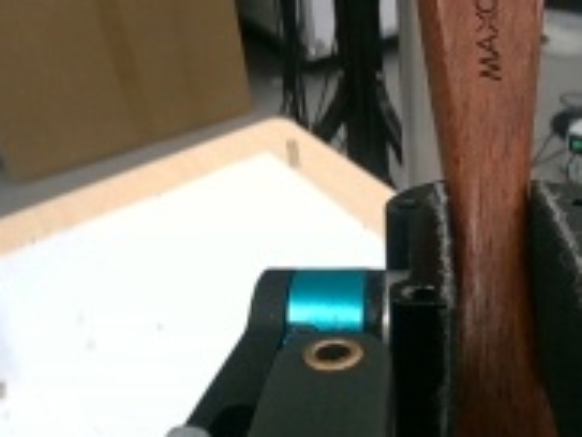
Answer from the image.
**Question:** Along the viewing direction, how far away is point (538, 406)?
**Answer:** ~9.3 cm

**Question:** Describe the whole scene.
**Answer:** A black robotic gripper with a shiny teal part is holding a reddish-brown wooden handle upright. Behind it is a white surface with a light wood-coloured border. A cardboard box, dark cables and a grey floor can be seen in the background.

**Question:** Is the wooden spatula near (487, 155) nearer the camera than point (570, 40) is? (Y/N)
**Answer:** Y

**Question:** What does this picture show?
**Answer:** It shows a close-up of a gripper grasping a wooden utensil handle beside a white tabletop with a wooden edge.

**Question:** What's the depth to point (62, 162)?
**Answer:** ~222.8 cm

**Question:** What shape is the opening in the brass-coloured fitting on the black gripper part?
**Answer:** Round.

